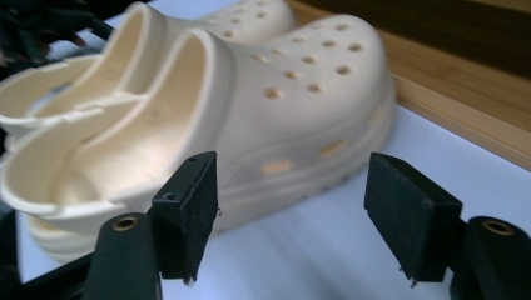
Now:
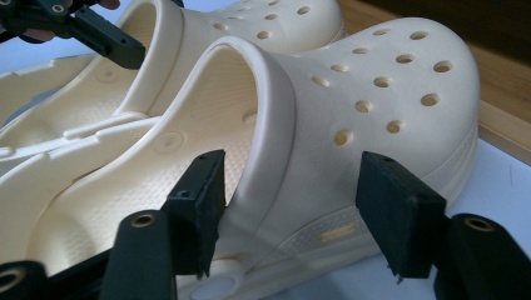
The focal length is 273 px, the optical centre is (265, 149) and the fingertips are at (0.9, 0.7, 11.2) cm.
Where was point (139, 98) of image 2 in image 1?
[132, 82]
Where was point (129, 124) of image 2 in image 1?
[125, 99]
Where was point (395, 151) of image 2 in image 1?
[314, 105]
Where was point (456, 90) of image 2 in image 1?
[365, 63]
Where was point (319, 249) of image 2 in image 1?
[264, 181]
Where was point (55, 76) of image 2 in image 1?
[70, 73]
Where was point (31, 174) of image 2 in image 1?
[52, 135]
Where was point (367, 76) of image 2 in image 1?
[298, 56]
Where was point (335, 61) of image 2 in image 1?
[275, 47]
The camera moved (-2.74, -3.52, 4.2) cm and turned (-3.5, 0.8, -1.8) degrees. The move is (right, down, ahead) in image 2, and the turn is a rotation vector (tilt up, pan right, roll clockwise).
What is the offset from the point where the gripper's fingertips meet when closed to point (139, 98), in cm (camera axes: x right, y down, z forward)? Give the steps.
Match in image 1: (132, 82)
Lens distortion: small
With the camera's turn undone = (132, 82) rotated by (3.5, -0.8, 1.8) degrees = (127, 59)
Shift in y = 59 − 98 = -39 px
Pixels from centre = 59 − 149 = -90 px
Depth = (focal length × move down − pixels from centre × move ahead) ÷ shift = (273 × (-3.52) − (-90) × 4.2) ÷ (-39) = (-960.96 − (-378)) ÷ (-39) = -582.96 ÷ (-39) = 14.9 cm
Right of the camera = (x − centre x) × depth ÷ focal length = (139 − 265) × 14.9 ÷ 273 = -6.9 cm
Down from the camera = (y − centre y) × depth ÷ focal length = (98 − 149) × 14.9 ÷ 273 = -2.8 cm
From the fingertips = (right, down, depth) − fingertips = (-6.9, -2.8, 14.9) − (0.9, 0.7, 11.2) = (-7.8, -3.5, 3.7) cm
Would the fingertips close on that exact spot? no
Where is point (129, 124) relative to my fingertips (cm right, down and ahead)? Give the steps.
Match in image 1: (125, 99)
Lens distortion: small
With the camera's turn undone = (125, 99) rotated by (3.5, -0.8, 1.8) degrees = (120, 77)
Shift in y = 77 − 124 = -47 px
Pixels from centre = 77 − 149 = -72 px
Depth = (focal length × move down − pixels from centre × move ahead) ÷ shift = (273 × (-3.52) − (-72) × 4.2) ÷ (-47) = (-960.96 − (-302.4)) ÷ (-47) = -658.56 ÷ (-47) = 14.0 cm
Right of the camera = (x − centre x) × depth ÷ focal length = (129 − 265) × 14.0 ÷ 273 = -7.0 cm
Down from the camera = (y − centre y) × depth ÷ focal length = (124 − 149) × 14.0 ÷ 273 = -1.3 cm
From the fingertips = (right, down, depth) − fingertips = (-7.0, -1.3, 14.0) − (0.9, 0.7, 11.2) = (-7.9, -2.0, 2.8) cm
Would the fingertips close on that exact spot? no
